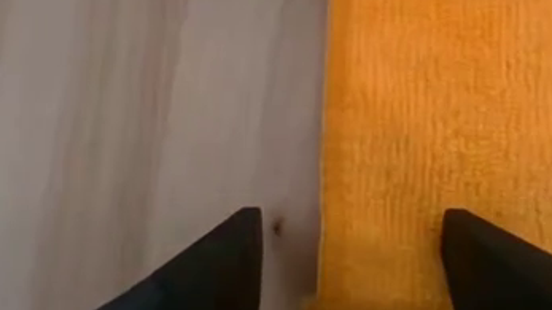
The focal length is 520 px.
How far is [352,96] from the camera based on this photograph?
0.117 meters

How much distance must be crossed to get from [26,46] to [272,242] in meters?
0.085

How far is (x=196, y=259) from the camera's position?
81 millimetres

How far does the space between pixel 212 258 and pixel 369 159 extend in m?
0.047

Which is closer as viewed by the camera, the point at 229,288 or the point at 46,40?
the point at 229,288

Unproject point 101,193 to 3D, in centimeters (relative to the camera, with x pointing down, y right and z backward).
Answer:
(0.9, -4.3, -13.1)

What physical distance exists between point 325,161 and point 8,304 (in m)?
0.084

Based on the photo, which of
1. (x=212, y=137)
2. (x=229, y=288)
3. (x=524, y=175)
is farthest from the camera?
(x=212, y=137)

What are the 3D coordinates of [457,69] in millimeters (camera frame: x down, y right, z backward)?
(-20, 42, -116)

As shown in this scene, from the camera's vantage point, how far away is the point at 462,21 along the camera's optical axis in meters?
0.118

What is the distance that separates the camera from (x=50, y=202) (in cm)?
13.3

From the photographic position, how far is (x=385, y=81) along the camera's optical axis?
117 mm

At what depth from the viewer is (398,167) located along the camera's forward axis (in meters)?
0.112

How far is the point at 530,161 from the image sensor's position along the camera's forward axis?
109 millimetres

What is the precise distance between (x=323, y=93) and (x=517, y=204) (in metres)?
0.052

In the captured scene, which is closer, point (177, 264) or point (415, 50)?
point (177, 264)

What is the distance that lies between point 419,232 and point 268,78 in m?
0.054

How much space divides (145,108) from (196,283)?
0.236 feet

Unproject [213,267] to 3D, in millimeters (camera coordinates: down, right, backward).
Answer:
(17, -9, -78)

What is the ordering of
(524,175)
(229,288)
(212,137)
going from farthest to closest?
(212,137), (524,175), (229,288)

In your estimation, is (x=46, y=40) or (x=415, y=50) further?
(x=46, y=40)

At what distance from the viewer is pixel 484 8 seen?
119 millimetres

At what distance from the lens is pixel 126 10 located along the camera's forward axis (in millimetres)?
141
